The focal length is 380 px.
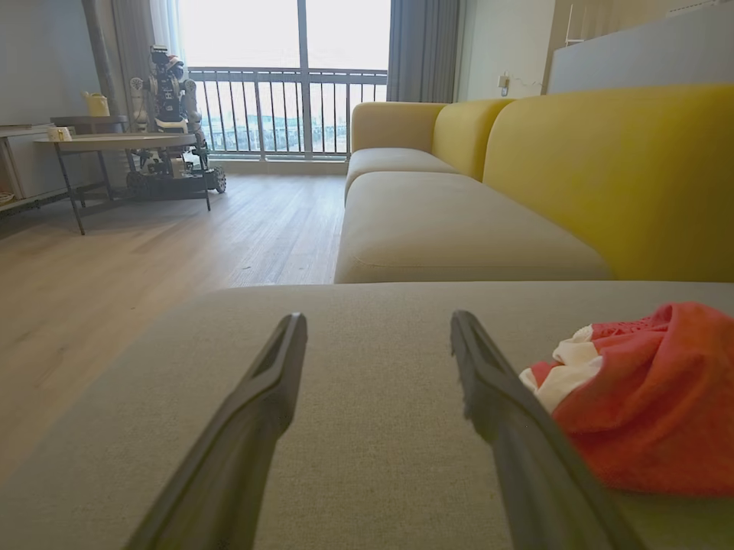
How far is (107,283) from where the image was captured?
1393 millimetres

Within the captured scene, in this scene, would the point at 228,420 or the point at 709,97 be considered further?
the point at 709,97

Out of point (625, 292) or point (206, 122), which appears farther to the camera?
point (206, 122)

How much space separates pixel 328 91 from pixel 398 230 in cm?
308.5

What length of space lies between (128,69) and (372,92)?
2.007m

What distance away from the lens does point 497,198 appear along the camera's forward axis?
1.100 meters

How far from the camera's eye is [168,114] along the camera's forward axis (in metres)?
2.452

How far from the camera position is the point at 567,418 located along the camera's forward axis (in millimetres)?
234

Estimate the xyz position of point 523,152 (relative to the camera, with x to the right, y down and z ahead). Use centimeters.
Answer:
(50.6, -39.8, 118.8)

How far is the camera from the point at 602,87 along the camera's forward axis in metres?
1.258

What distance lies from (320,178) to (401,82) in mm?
1120

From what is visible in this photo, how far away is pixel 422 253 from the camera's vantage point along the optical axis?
2.444ft

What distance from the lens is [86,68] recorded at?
259.5 centimetres

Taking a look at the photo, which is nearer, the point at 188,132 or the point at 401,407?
the point at 401,407

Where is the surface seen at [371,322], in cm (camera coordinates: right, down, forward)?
(0.5, 5.5, 43.7)

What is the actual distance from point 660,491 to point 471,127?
5.646ft

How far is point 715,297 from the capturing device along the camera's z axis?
1.551 feet

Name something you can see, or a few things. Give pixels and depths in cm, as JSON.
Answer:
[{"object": "garment", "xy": [682, 406], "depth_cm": 22.1}]
